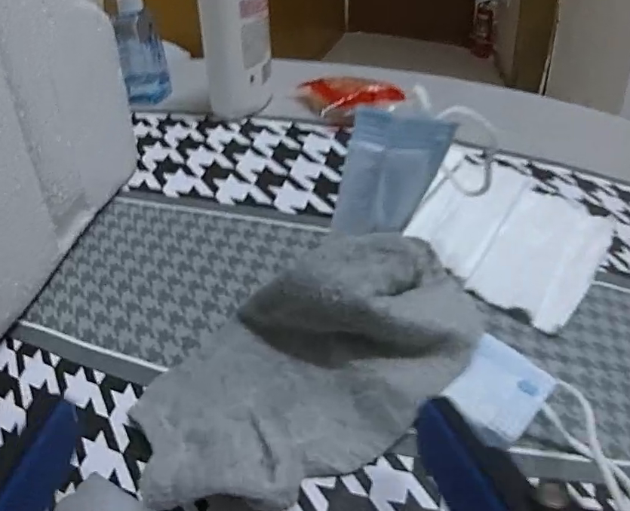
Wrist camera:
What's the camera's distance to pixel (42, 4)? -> 0.164 m
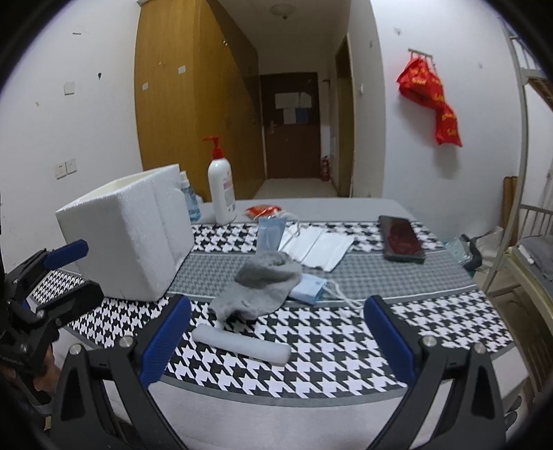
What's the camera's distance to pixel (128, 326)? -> 0.214 m
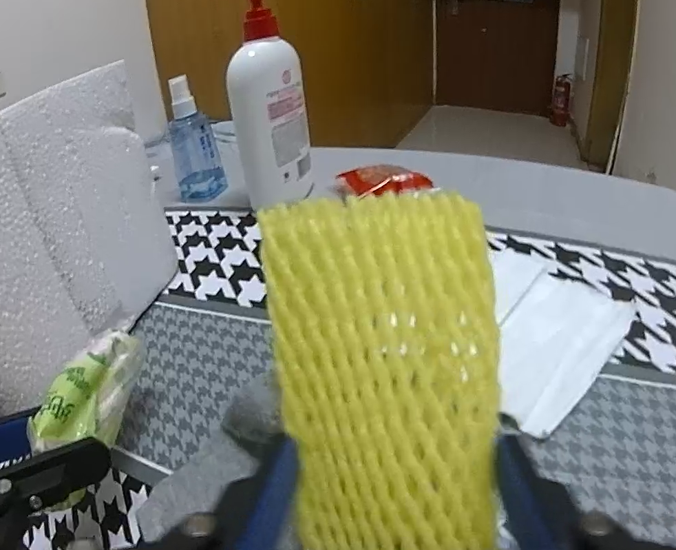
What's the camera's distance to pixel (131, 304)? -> 0.251 m
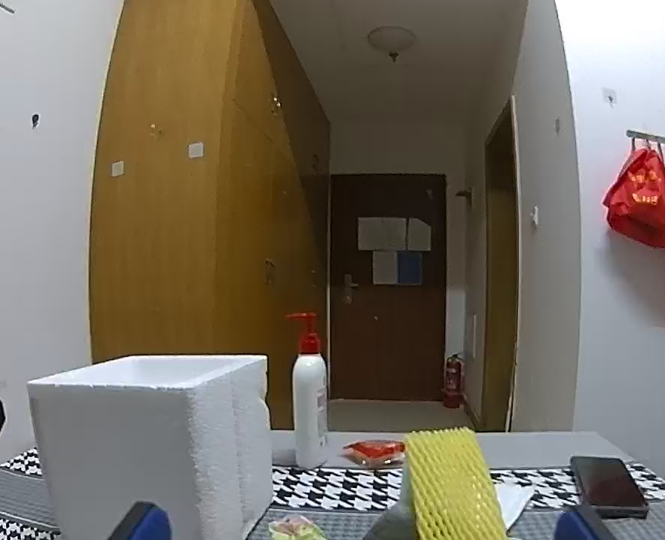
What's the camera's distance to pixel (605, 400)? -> 1.312 m
